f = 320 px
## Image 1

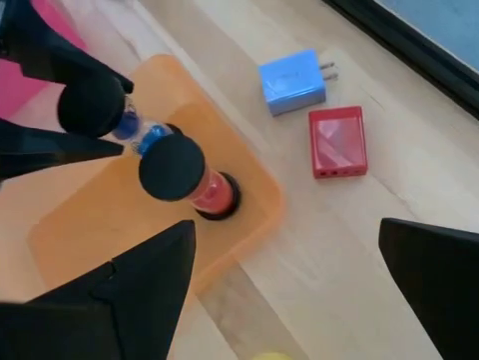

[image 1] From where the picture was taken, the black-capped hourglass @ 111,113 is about 205 mm away.
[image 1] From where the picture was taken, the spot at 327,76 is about 311 mm away.
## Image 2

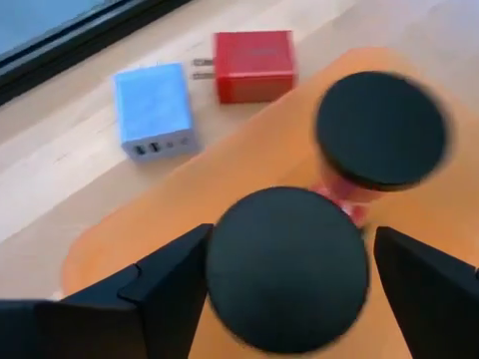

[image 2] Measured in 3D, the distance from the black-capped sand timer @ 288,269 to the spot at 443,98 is 220 mm.
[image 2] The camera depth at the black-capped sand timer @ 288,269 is 82 mm.
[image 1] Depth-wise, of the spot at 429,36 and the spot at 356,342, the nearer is the spot at 356,342.
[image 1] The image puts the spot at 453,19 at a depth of 304 mm.
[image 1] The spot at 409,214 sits 262 mm from the camera.
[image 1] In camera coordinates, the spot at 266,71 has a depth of 306 mm.
